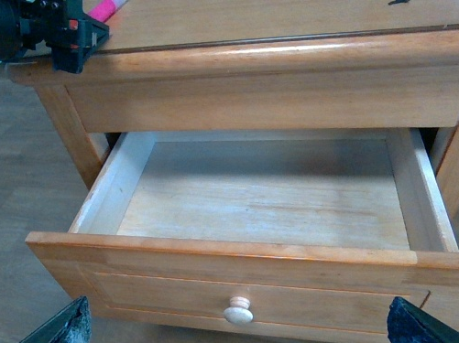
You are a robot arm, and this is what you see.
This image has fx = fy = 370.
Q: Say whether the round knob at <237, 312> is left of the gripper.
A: no
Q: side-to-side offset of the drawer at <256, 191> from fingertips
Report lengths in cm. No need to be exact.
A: right: 6
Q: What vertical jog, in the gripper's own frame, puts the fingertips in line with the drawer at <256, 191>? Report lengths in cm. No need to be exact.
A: down: 12
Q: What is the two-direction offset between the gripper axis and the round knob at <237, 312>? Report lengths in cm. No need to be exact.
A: right: 2, down: 16
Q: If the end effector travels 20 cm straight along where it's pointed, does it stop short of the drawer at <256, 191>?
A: yes
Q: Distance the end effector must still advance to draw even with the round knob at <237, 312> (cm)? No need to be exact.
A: 16
